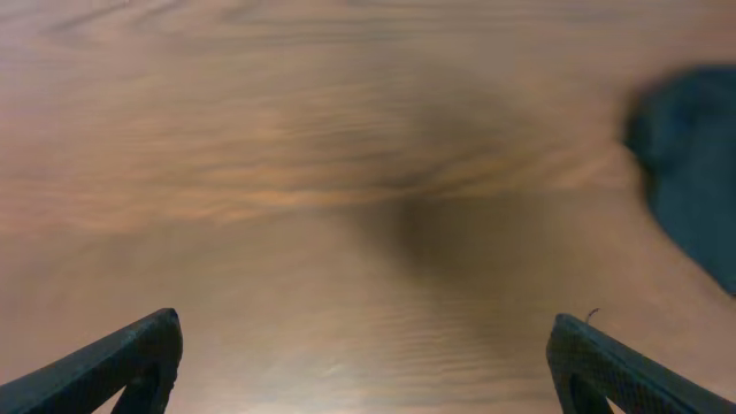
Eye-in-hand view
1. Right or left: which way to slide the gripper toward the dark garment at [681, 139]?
right
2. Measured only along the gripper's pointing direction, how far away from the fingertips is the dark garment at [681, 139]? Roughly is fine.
11 in
